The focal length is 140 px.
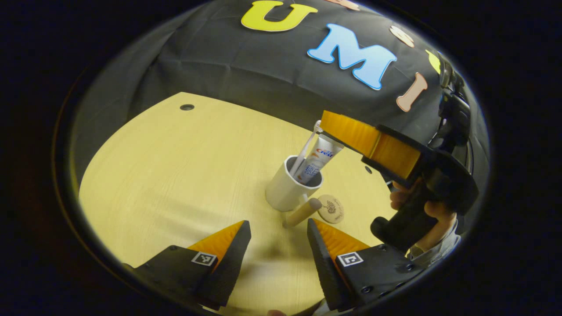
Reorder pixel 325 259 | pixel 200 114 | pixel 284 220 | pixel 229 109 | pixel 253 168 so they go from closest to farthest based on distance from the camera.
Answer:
pixel 325 259 → pixel 284 220 → pixel 253 168 → pixel 200 114 → pixel 229 109

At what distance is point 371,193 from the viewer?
1.653ft

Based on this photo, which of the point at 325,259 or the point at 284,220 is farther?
the point at 284,220

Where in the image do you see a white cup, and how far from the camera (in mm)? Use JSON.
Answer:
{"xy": [290, 189], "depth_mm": 239}

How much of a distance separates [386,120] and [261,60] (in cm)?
74.5

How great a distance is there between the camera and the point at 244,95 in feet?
1.86

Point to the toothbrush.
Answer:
(304, 151)

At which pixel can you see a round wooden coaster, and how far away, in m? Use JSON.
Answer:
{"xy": [331, 209], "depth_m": 0.350}

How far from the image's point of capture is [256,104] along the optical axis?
1.959 feet

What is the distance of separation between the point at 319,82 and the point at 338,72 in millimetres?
114

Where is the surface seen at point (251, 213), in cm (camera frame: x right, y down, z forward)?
(-5.8, 11.7, 25.4)

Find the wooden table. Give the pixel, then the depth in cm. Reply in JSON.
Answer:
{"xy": [175, 175], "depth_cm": 23.4}

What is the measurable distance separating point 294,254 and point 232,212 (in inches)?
6.08

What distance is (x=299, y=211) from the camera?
21.7 cm

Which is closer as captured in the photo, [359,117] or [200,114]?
[200,114]

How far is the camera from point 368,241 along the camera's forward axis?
0.978 ft

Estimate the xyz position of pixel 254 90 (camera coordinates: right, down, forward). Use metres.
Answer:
(-0.119, -0.362, 0.553)

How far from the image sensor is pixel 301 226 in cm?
27.4

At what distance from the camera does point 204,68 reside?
0.46 metres

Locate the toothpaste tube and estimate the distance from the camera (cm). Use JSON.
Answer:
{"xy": [320, 157], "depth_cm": 23.5}

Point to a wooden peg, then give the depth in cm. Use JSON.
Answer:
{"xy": [302, 213], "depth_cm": 21.1}

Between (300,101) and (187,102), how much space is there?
51.1 cm

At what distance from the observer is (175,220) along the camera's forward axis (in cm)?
17.2
